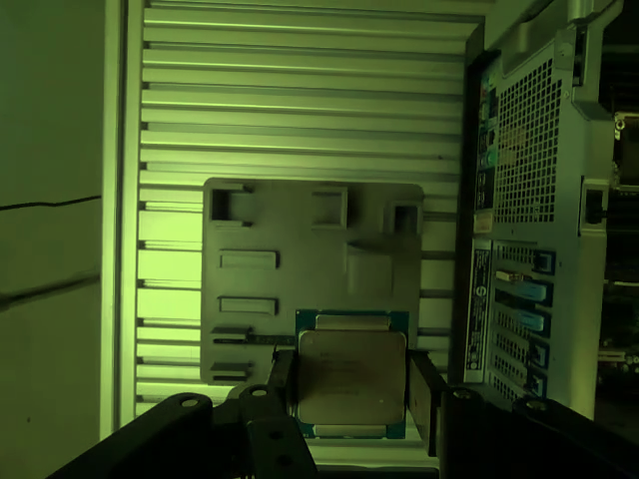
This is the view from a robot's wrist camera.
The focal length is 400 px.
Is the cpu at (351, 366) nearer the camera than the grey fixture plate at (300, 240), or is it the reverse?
the cpu
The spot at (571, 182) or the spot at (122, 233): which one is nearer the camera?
the spot at (571, 182)
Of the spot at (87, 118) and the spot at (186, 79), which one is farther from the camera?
the spot at (87, 118)
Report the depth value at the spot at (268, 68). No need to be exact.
about 39 cm
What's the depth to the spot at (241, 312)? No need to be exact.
about 39 cm
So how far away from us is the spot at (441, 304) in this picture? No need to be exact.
about 40 cm
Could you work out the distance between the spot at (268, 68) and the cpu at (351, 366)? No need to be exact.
about 33 cm
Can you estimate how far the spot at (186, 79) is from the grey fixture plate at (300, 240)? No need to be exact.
about 20 cm
